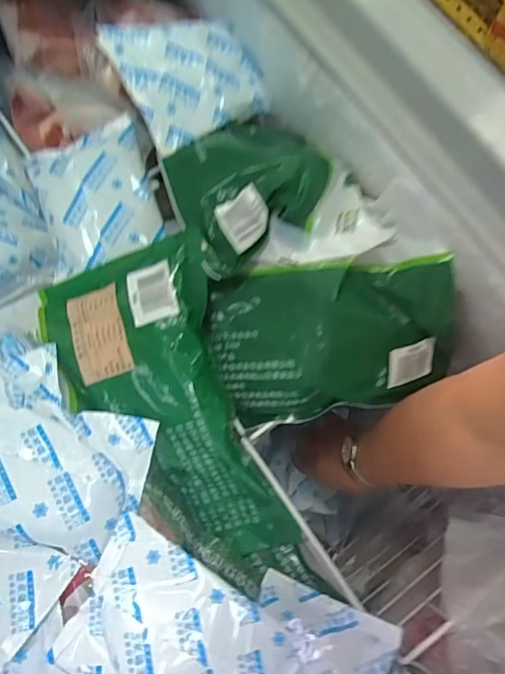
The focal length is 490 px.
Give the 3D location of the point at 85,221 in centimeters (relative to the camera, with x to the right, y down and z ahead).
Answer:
(-13.5, -9.4, 39.5)

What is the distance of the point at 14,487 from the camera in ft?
1.06

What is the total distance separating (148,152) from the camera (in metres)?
0.44

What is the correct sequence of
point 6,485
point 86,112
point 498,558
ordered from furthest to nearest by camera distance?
point 86,112, point 498,558, point 6,485

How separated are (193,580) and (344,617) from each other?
4.79 inches

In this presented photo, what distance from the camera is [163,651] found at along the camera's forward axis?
30.2cm

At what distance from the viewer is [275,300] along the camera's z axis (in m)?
0.38

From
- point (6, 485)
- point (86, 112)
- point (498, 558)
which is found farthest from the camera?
point (86, 112)

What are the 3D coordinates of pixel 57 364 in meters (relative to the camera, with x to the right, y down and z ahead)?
(-0.151, 0.021, 0.379)

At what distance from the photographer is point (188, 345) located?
37.0cm

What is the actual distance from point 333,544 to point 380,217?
1.808 ft

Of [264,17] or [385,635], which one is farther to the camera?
[264,17]

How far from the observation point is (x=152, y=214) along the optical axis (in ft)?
1.39

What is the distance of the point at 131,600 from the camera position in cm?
31.4

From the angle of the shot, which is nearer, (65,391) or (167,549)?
(167,549)

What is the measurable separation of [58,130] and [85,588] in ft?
1.28

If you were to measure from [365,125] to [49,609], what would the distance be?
41.1 centimetres

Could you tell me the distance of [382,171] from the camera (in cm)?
38.0

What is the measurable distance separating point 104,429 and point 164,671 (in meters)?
0.16

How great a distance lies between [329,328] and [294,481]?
1.173ft

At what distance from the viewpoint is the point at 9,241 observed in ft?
1.43

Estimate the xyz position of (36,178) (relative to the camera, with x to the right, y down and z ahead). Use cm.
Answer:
(-18.7, -13.7, 42.3)

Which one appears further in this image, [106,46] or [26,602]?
[106,46]
